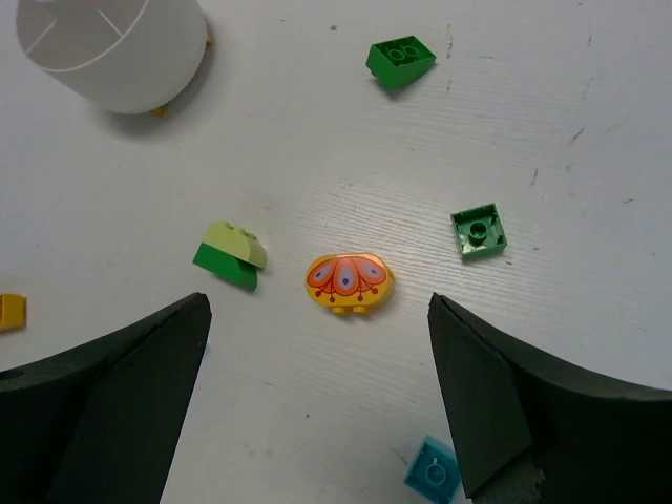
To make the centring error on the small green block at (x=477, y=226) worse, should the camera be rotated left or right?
left
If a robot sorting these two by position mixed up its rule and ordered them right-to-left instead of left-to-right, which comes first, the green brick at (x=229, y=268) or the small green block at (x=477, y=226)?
the small green block
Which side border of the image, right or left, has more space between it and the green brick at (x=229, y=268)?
right
